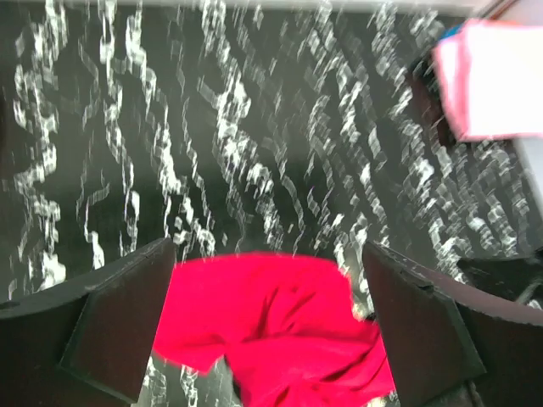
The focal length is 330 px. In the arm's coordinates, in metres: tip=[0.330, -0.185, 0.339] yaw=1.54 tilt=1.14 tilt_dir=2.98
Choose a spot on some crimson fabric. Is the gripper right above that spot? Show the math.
Crimson fabric: pixel (270, 311)
Going straight down, the gripper lands at: (205, 277)
Offset right in the picture ≈ 0.089 m
Offset up in the picture ≈ -0.042 m
Picture right, in the arm's axes = (cos(yaw), sin(yaw)) = (cos(1.54), sin(1.54)) = (0.031, 1.000)
Picture up, in the arm's axes = (-sin(yaw), cos(yaw)) = (-1.000, 0.031)
Move = offset right × picture right + offset up × picture up = 0.089 × (0.031, 1.000) + (-0.042) × (-1.000, 0.031) = (0.045, 0.088) m
Goal = tip + move = (0.330, -0.185) + (0.045, 0.088) = (0.375, -0.097) m
Length of the move = √(0.045² + 0.088²) = 0.099 m
Lined up (within 0.02 m)? 0.099 ≥ 0.02, so no
